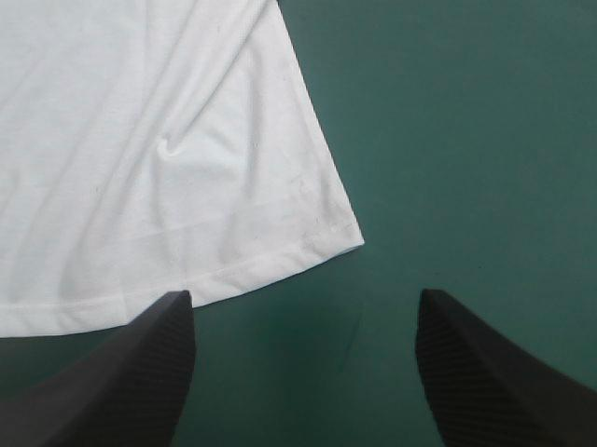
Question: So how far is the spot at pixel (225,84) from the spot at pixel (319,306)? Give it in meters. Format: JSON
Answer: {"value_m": 0.174}

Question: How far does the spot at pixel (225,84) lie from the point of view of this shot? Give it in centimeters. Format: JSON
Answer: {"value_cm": 33.9}

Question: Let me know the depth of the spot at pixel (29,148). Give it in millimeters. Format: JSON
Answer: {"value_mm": 327}

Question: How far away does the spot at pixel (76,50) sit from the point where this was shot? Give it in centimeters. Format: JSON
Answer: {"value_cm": 34.0}

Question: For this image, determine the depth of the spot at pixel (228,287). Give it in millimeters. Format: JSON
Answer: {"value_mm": 312}

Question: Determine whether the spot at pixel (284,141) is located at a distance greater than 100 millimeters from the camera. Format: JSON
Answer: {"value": true}

